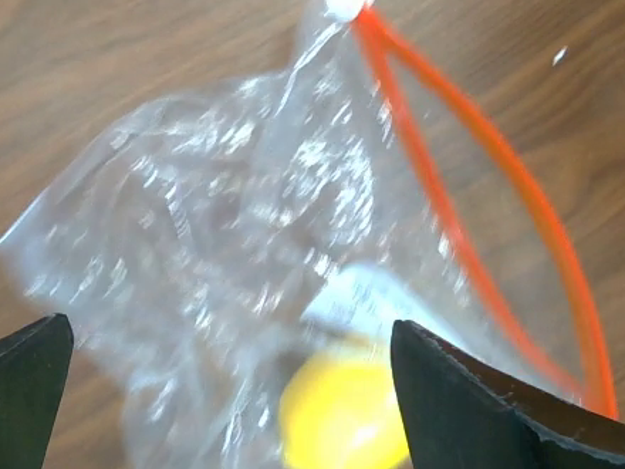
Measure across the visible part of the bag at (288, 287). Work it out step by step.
Actual span: about 24.7 cm
Endpoints: (117, 381), (519, 162)
Span in pixels = sqrt((519 - 117)^2 + (381 - 162)^2) = 458 px
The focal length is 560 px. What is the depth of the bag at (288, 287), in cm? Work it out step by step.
Depth = focal length * actual span / span in pixels = 560 * 24.7 / 458 = 30.2 cm
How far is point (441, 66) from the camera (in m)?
0.278
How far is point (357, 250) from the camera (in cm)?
29.7
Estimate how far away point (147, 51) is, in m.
0.269
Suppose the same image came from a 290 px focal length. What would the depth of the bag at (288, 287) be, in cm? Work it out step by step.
Depth = focal length * actual span / span in pixels = 290 * 24.7 / 458 = 15.6 cm
